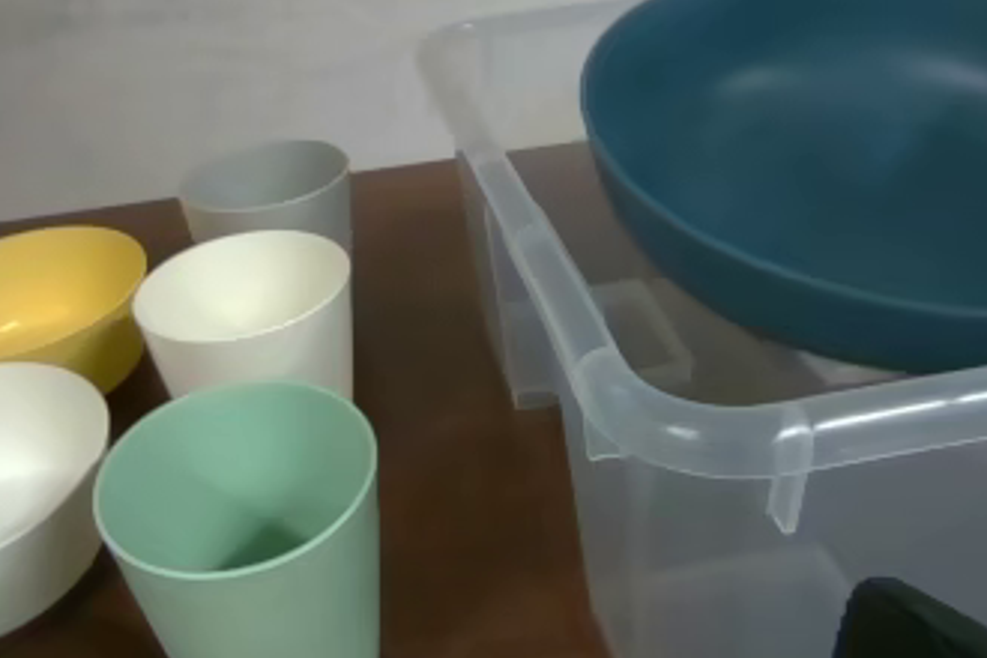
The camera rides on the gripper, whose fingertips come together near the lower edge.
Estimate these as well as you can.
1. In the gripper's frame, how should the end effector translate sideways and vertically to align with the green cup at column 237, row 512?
Left by 0.045 m and down by 0.120 m
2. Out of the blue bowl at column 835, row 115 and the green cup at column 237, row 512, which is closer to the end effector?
The green cup
